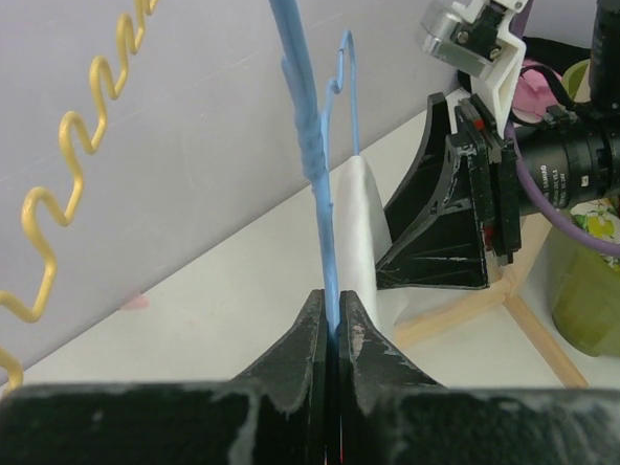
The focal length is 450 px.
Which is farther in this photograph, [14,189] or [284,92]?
[284,92]

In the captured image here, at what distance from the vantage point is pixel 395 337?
1.782 ft

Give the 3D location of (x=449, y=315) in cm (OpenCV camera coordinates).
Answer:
(17.4, 10.4, 55.0)

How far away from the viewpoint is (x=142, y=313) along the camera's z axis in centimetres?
60.9

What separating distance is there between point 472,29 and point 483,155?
0.204 ft

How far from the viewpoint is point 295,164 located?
2.250 ft

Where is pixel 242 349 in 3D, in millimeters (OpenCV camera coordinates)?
(-82, 144, 559)

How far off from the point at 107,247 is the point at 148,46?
24.0cm

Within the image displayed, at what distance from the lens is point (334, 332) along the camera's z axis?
105 millimetres

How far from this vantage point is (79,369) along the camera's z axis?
56.8cm

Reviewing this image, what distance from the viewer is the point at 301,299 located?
23.37 inches

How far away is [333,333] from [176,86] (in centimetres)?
45.9

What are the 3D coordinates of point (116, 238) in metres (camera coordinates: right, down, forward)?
(-0.231, 0.007, 0.559)

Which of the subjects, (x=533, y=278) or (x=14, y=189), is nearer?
(x=14, y=189)

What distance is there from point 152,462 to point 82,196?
530 millimetres

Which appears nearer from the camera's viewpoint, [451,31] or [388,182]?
[451,31]

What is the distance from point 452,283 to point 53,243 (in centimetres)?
43.6

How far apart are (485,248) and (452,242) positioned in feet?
0.064

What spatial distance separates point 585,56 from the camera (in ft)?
2.280

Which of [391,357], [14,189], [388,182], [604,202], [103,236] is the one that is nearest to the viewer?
[391,357]

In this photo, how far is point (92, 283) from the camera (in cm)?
57.2

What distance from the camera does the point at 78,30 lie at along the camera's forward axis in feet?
1.361

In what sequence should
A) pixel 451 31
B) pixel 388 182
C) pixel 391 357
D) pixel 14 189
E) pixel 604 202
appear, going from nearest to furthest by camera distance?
1. pixel 391 357
2. pixel 451 31
3. pixel 604 202
4. pixel 14 189
5. pixel 388 182
